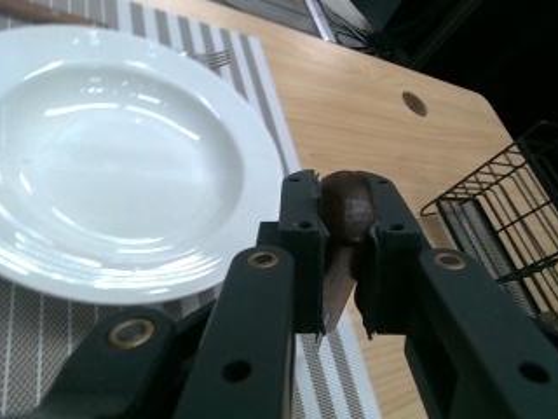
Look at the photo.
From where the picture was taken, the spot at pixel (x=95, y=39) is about 28 centimeters away.
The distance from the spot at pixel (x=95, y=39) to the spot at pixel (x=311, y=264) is 28 centimeters.
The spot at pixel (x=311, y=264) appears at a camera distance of 8 centimeters.
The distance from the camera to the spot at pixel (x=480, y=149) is 57 centimeters.
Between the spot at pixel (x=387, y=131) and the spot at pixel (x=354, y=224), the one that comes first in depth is the spot at pixel (x=354, y=224).
